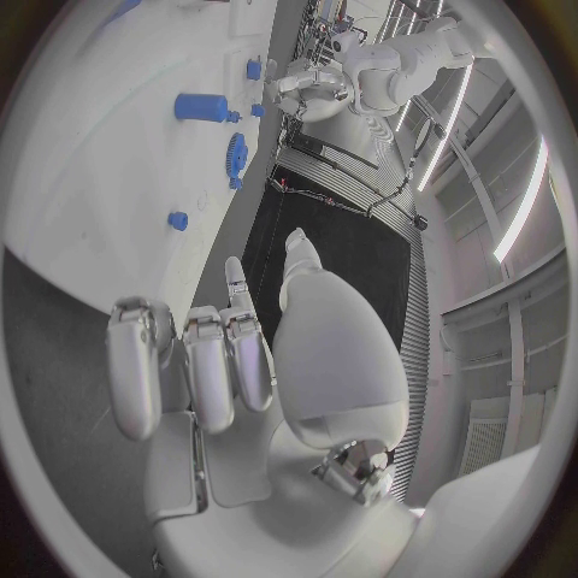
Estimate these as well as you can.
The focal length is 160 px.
Operator: Depth estimate for the spot at x=401, y=147, please.
(A) 213cm
(B) 340cm
Robot: A
Operator: I need the actual distance from the spot at x=159, y=211 to the spot at x=277, y=275, not the on-screen one.
(A) 57cm
(B) 85cm
Robot: B
Operator: Determine whether the spot at x=388, y=218 is located at a distance greater than 300cm from the camera.
(A) Yes
(B) No
Robot: B
Operator: What is the distance between the camera and the spot at x=424, y=267?
(A) 81cm
(B) 136cm
Robot: B
Operator: Distance of the spot at x=393, y=143 from the lens?
(A) 550cm
(B) 892cm
(C) 339cm
(D) 209cm
Robot: D
